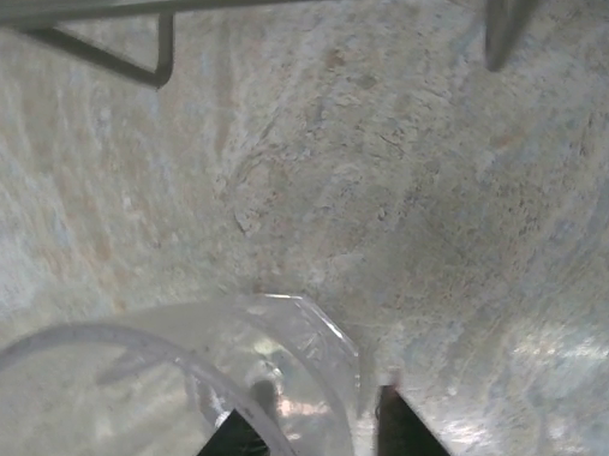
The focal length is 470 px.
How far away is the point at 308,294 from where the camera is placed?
0.532ft

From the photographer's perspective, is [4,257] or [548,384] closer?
[548,384]

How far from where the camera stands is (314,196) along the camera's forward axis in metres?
0.160

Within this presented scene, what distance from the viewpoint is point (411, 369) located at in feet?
0.508

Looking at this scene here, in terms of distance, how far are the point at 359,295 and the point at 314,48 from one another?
0.084 m

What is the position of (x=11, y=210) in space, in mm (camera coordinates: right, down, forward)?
(-120, -7, 193)

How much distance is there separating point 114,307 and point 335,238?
92mm

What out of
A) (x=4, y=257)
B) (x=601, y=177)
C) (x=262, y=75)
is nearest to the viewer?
(x=601, y=177)

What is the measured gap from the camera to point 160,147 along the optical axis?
0.174 m

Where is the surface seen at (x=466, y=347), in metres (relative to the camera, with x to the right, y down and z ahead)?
(0.053, 0.039, 0.150)

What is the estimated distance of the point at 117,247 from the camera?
0.181 metres

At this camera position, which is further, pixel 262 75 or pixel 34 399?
pixel 34 399

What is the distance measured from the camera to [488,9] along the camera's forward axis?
143mm

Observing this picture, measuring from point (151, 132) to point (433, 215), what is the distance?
0.105 meters

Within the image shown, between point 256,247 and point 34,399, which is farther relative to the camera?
point 34,399

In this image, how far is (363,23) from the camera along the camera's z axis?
0.153m

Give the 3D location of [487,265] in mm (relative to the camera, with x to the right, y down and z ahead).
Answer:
(58, 12, 147)

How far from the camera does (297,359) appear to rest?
0.163 m

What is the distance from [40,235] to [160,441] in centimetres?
9.5

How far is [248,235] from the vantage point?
0.547ft

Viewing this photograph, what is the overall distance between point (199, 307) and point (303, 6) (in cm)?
11.1

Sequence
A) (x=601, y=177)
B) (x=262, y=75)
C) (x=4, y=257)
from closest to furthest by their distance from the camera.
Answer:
(x=601, y=177), (x=262, y=75), (x=4, y=257)
